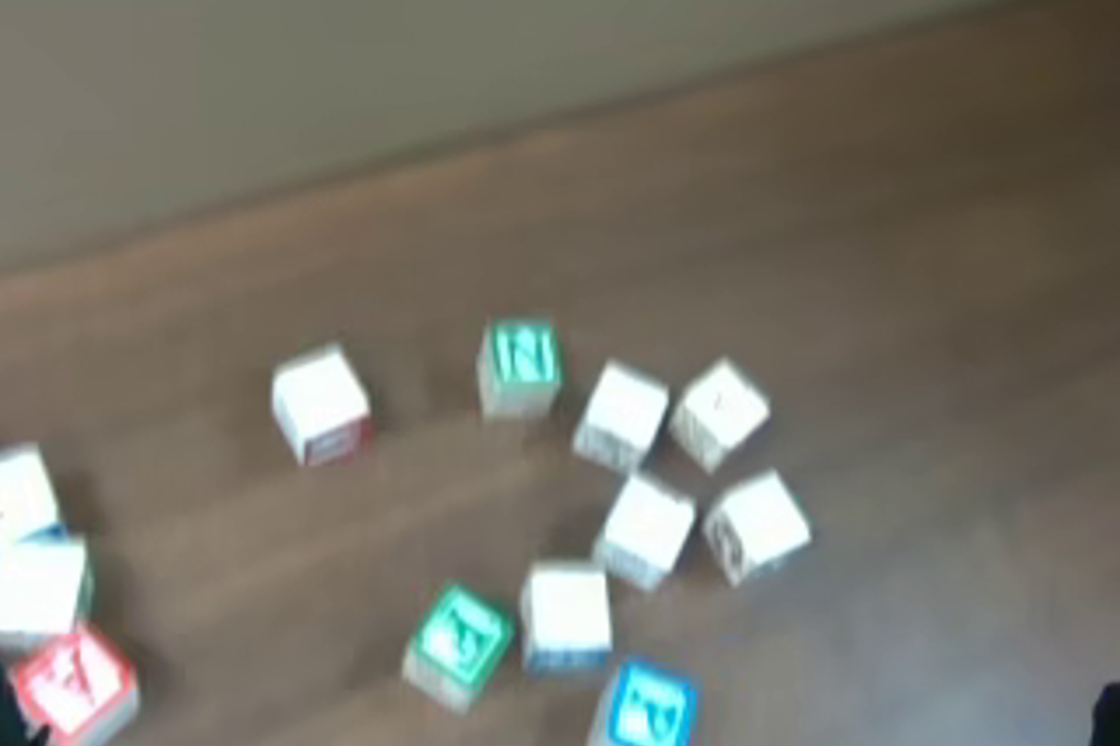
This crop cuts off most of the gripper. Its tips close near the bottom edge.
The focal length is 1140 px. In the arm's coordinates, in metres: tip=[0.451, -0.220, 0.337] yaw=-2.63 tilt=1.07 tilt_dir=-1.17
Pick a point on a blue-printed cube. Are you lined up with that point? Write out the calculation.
Blue-printed cube: at (649, 712)
Going straight down, the gripper lands: below the picture
Gap right in the picture: about 0.097 m
Gap up in the picture: about 0.090 m
Picture right, in the arm's axes = (cos(yaw), sin(yaw)) = (cos(-2.63), sin(-2.63)) = (-0.872, -0.490)
Picture up, in the arm's axes = (-sin(yaw), cos(yaw)) = (0.490, -0.872)
Move = gap right * picture right + gap up * picture up = 0.097 * (-0.872, -0.490) + 0.090 * (0.490, -0.872) = (-0.040, -0.126) m
New position = tip + move = (0.451, -0.220) + (-0.040, -0.126) = (0.411, -0.346) m
Length of the move = sqrt((-0.040)^2 + (-0.126)^2) = 0.132 m
Lined up (within 0.02 m)? 0.132 >= 0.02, so no
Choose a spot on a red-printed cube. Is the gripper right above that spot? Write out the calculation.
Red-printed cube: at (320, 404)
Going straight down, the gripper lands: below the picture
Gap right in the picture: about -0.038 m
Gap up in the picture: about 0.202 m
Picture right, in the arm's axes = (cos(yaw), sin(yaw)) = (cos(-2.63), sin(-2.63)) = (-0.872, -0.490)
Picture up, in the arm's axes = (-sin(yaw), cos(yaw)) = (0.490, -0.872)
Move = gap right * picture right + gap up * picture up = -0.038 * (-0.872, -0.490) + 0.202 * (0.490, -0.872) = (0.132, -0.158) m
New position = tip + move = (0.451, -0.220) + (0.132, -0.158) = (0.583, -0.378) m
Length of the move = sqrt(0.132^2 + (-0.158)^2) = 0.206 m
Lined up (within 0.02 m)? 0.206 >= 0.02, so no
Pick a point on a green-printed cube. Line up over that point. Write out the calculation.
Green-printed cube: at (519, 365)
Going straight down, the gripper lands: below the picture
Gap right in the picture: about 0.043 m
Gap up in the picture: about 0.233 m
Picture right, in the arm's axes = (cos(yaw), sin(yaw)) = (cos(-2.63), sin(-2.63)) = (-0.872, -0.490)
Picture up, in the arm's axes = (-sin(yaw), cos(yaw)) = (0.490, -0.872)
Move = gap right * picture right + gap up * picture up = 0.043 * (-0.872, -0.490) + 0.233 * (0.490, -0.872) = (0.077, -0.224) m
New position = tip + move = (0.451, -0.220) + (0.077, -0.224) = (0.528, -0.444) m
Length of the move = sqrt(0.077^2 + (-0.224)^2) = 0.237 m
Lined up before moving (within 0.02 m)? 0.237 >= 0.02, so no
